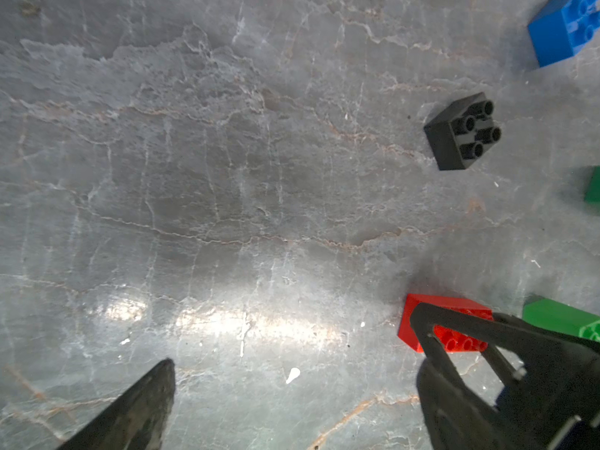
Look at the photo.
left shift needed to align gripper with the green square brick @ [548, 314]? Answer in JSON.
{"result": false}

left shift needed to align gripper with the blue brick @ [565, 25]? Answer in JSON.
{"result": false}

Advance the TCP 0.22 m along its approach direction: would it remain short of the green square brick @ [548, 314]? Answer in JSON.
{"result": false}

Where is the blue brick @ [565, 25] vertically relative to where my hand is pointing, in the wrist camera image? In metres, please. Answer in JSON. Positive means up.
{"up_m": 0.124}

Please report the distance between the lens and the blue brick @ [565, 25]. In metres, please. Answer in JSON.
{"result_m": 0.164}

